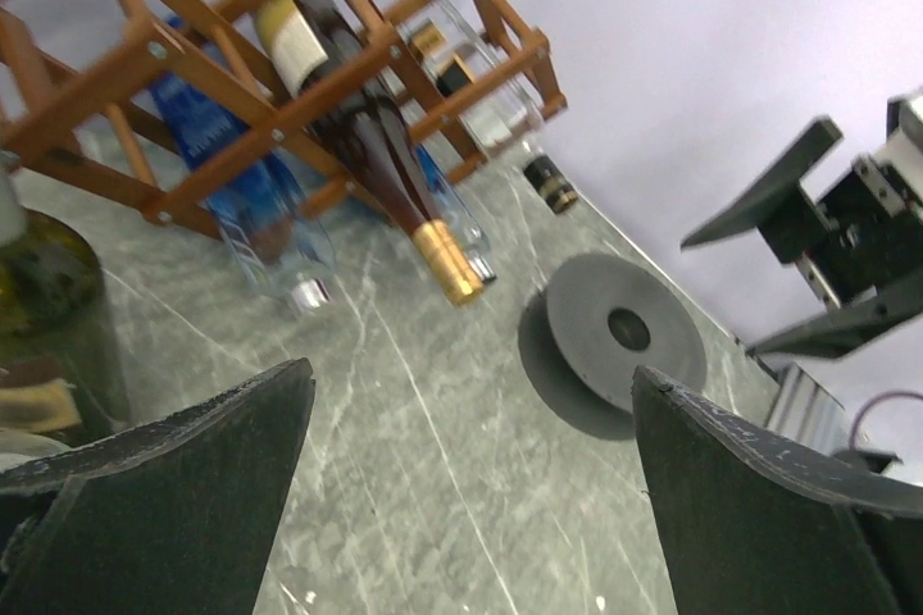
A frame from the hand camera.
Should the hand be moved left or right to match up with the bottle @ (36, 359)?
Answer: Pretty sure it's left.
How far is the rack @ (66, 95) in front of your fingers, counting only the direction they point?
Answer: The rack @ (66, 95): 19.5 cm.
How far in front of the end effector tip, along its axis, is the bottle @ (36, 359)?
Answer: 5.7 cm.
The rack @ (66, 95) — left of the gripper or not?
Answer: Yes.
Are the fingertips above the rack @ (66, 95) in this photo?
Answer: No.
